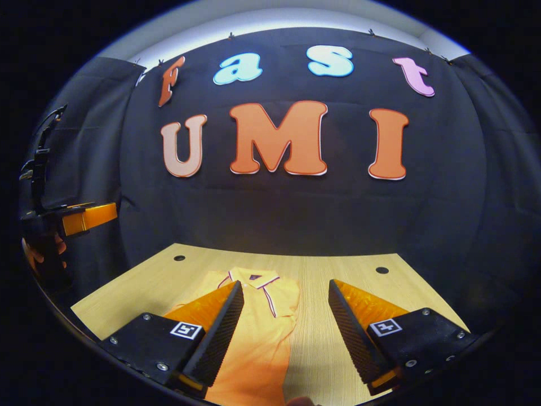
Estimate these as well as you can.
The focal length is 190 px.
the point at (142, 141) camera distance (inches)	27
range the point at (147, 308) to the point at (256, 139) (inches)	28
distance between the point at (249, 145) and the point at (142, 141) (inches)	23
